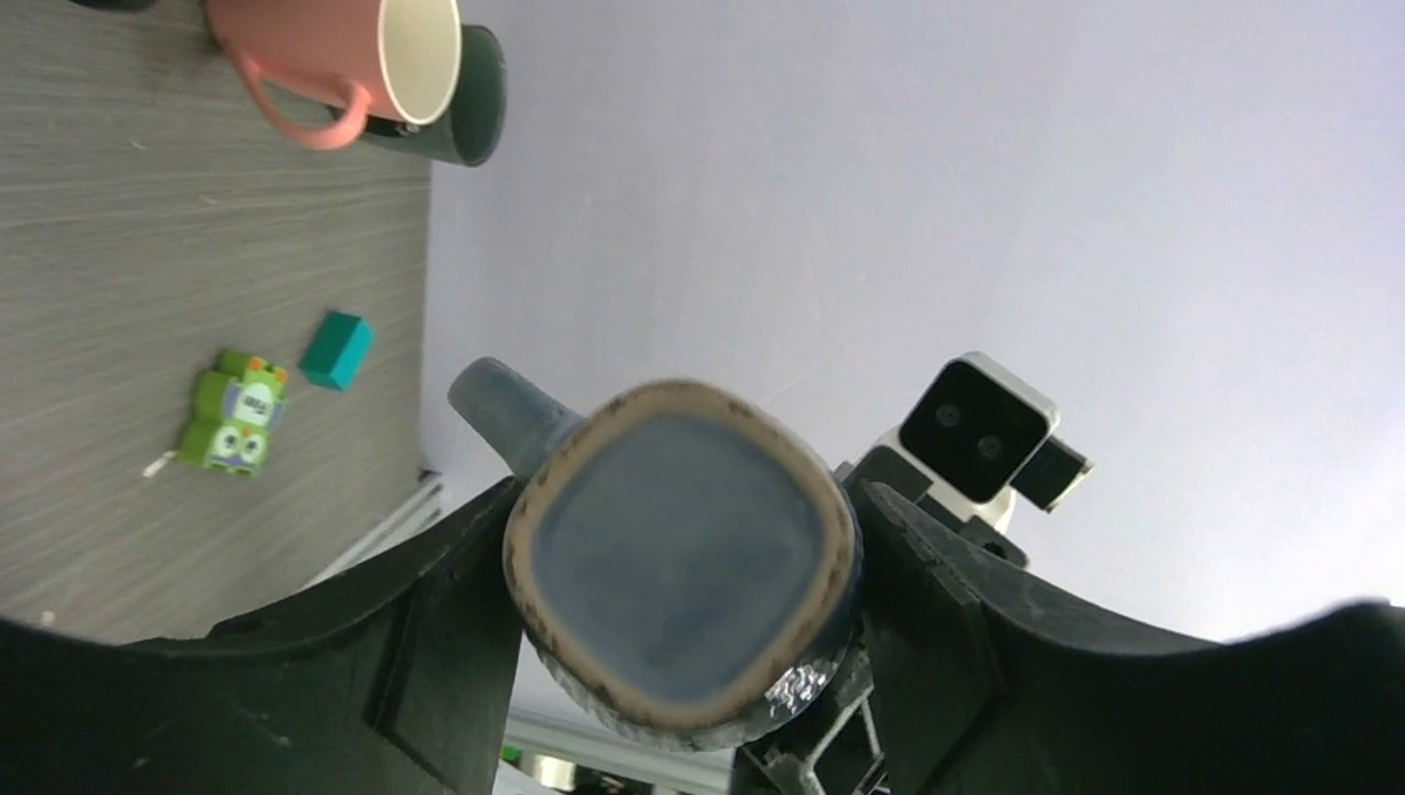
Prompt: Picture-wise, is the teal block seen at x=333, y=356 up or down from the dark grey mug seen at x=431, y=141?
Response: Down

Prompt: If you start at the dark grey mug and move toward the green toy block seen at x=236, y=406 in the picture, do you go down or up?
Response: Down

